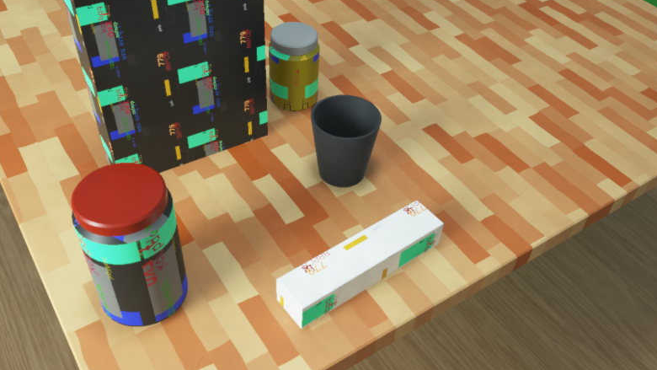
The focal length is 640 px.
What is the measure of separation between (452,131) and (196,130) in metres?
0.34

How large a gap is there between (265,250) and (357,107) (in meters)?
0.21

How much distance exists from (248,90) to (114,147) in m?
0.17

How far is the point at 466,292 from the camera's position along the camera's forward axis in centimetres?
69.6

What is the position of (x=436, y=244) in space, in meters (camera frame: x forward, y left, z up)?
(0.725, -0.124, -0.068)

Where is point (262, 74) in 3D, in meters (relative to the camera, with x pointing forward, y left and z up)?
(0.777, 0.080, 0.134)

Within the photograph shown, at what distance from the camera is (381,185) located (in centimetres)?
79.2

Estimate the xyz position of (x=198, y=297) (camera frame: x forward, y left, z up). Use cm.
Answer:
(66.3, 13.4, -11.6)

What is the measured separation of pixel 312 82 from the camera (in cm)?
86.2

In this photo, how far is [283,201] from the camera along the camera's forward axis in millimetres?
764

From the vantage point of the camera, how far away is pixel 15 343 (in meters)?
1.30

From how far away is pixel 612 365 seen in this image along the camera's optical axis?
4.337 ft

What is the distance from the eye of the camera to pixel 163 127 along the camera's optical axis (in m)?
0.75

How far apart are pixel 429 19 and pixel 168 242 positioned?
682mm

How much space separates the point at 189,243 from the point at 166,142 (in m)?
0.13

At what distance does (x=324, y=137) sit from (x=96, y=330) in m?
0.31

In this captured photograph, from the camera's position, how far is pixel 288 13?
107.6 centimetres

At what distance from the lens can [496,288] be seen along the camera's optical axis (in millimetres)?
1450
